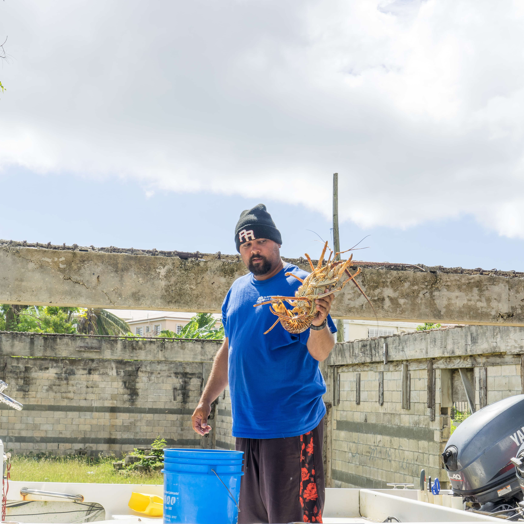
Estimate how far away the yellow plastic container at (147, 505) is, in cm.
358.4
